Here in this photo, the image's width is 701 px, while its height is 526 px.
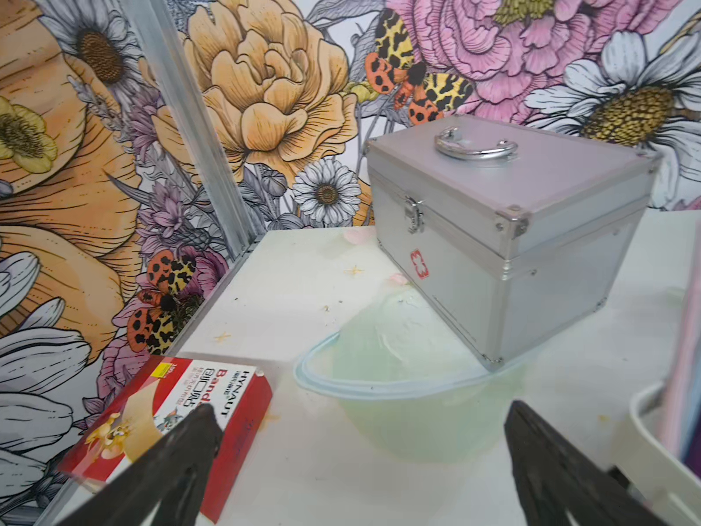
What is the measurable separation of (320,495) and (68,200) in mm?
373

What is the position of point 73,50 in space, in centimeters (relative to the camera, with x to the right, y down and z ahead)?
(-30.7, -22.1, 33.5)

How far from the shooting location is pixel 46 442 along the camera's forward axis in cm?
31.4

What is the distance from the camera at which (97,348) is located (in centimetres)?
35.8

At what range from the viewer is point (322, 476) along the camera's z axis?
0.805 ft

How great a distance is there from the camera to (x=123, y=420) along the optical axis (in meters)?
0.269

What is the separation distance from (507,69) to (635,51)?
14.7 cm

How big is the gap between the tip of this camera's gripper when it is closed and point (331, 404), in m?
0.212

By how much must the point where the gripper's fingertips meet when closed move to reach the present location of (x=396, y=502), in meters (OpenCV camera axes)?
(0.030, 0.118, 0.126)

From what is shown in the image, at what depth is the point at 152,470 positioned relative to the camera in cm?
7.0

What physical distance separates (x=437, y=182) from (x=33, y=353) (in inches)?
16.33

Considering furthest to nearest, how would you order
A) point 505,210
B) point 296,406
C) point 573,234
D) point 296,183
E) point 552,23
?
point 296,183, point 552,23, point 296,406, point 573,234, point 505,210

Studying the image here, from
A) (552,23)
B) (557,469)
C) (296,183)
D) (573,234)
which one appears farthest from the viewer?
(296,183)

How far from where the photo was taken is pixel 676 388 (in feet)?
0.445

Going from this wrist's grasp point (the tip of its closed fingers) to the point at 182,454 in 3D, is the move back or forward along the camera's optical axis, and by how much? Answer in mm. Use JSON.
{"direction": "back", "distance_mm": 18}

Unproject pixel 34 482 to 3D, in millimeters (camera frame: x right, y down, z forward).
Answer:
(-307, 201, 308)

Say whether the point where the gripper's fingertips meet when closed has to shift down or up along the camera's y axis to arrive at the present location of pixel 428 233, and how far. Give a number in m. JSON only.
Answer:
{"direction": "up", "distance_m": 0.077}

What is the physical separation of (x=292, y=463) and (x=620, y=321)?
349 millimetres

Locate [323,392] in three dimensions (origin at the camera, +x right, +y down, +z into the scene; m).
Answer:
(-0.027, 0.122, 0.303)

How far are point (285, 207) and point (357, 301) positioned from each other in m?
0.268

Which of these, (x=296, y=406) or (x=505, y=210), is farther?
(x=296, y=406)

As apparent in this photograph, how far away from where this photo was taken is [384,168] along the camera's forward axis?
35.2 centimetres

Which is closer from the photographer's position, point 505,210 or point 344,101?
point 505,210

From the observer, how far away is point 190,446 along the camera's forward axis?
0.082 meters

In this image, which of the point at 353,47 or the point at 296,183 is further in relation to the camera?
the point at 296,183

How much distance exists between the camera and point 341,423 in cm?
27.6

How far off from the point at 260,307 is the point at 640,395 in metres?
0.388
